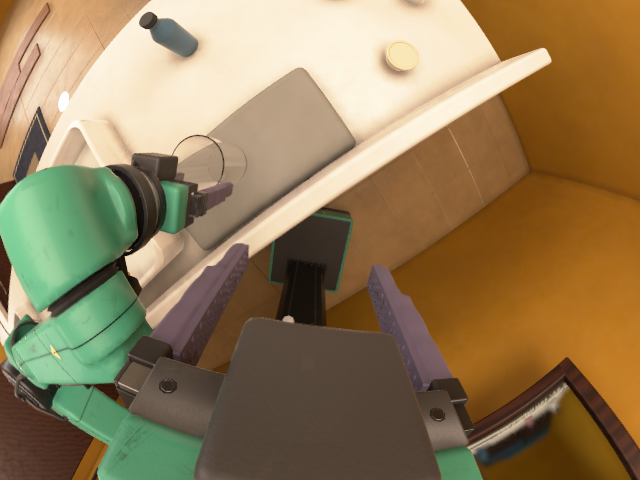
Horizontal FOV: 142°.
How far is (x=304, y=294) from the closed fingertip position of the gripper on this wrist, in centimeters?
92.7

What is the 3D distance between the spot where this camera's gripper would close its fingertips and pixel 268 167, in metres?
0.410

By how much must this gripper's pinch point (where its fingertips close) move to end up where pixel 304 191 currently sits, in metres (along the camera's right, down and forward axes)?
(-0.018, -0.095, 0.242)

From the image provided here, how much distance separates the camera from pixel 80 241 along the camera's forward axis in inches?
3.35

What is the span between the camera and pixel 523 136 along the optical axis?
127.1 cm

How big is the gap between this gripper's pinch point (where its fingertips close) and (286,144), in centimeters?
40.9

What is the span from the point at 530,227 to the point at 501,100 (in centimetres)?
89.7

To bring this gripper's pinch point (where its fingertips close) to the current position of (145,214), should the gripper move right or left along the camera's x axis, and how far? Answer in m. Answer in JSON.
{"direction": "left", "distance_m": 0.112}

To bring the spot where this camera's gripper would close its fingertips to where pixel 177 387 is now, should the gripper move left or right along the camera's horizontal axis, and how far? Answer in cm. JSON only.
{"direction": "left", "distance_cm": 2.7}

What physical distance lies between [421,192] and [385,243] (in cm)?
39.4

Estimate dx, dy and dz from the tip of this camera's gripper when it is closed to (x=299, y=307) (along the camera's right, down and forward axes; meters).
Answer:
(-0.072, 0.244, 0.804)

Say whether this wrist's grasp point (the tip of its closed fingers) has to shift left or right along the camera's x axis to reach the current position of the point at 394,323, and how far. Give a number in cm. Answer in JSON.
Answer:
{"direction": "right", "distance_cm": 4.1}

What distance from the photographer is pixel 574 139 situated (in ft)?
2.734

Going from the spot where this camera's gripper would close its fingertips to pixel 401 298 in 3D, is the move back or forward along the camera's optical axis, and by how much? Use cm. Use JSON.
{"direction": "back", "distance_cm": 4.0}

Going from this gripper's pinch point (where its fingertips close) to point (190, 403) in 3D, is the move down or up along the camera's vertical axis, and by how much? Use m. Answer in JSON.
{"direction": "down", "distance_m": 0.019}

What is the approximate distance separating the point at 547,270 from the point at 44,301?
134.7 cm

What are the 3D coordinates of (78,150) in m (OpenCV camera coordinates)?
(-0.701, -0.260, 0.480)

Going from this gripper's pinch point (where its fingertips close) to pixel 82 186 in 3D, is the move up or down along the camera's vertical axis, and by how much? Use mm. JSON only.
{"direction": "up", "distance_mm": 45}

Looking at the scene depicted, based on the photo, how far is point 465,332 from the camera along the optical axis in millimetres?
907

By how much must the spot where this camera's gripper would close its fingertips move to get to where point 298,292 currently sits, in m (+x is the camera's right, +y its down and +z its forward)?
(-0.084, 0.205, 0.907)
